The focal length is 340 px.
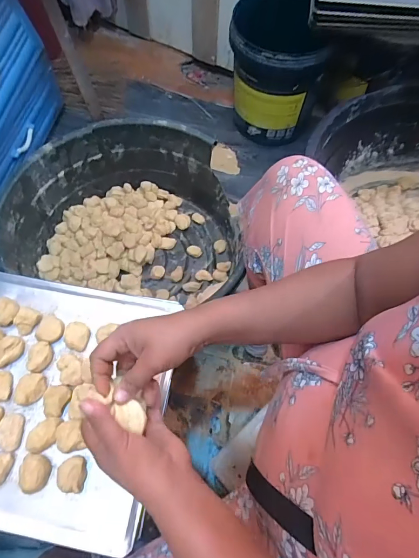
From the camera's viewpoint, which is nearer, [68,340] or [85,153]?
[68,340]

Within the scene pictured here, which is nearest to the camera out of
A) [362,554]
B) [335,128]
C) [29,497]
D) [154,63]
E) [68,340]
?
[362,554]

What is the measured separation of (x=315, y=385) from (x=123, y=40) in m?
1.556

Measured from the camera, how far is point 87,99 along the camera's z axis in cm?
112.6

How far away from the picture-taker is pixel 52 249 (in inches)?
36.98

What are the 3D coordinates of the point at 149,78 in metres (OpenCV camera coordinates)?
(-0.225, -0.751, 1.320)

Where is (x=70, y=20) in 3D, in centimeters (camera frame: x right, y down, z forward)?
(-51.5, -95.3, 130.4)

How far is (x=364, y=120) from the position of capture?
94.8 centimetres

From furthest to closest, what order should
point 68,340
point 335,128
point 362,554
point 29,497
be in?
point 335,128 > point 68,340 > point 29,497 > point 362,554

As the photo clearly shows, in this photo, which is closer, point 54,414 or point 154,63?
point 54,414

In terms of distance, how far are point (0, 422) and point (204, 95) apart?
1236 mm

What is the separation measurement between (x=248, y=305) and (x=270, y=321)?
3.1 cm

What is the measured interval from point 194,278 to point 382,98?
0.672m

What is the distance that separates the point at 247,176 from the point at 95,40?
831 millimetres

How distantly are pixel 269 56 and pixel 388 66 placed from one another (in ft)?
1.180

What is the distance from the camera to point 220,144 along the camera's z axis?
1.164 meters

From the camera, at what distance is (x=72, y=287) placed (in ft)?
1.777

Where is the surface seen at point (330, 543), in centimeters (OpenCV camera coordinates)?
(8.1, 17.8, 22.3)

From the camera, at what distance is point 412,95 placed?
927 millimetres

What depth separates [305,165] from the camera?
1.814ft

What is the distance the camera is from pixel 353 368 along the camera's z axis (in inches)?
11.74

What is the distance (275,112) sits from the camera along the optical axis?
104.3 centimetres

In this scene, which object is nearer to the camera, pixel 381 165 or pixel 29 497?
pixel 29 497
